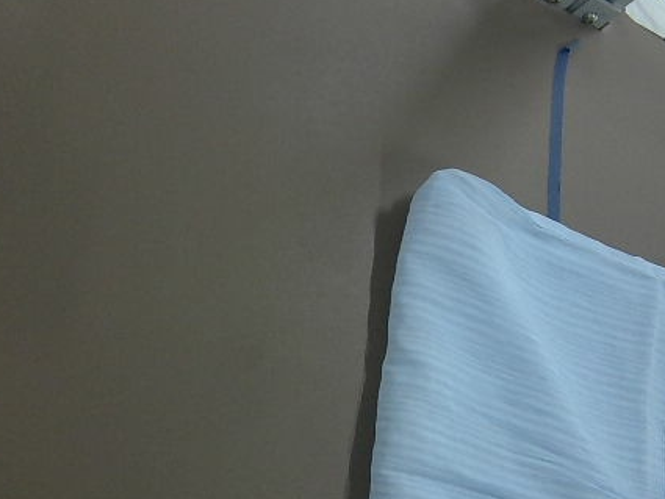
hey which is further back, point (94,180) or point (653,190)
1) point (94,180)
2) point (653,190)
2)
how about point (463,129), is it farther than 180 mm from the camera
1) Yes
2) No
1)
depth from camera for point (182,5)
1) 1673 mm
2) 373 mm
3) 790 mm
2)
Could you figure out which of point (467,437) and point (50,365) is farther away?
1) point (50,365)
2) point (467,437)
2)
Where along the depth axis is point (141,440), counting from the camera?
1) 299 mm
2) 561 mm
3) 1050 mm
1)
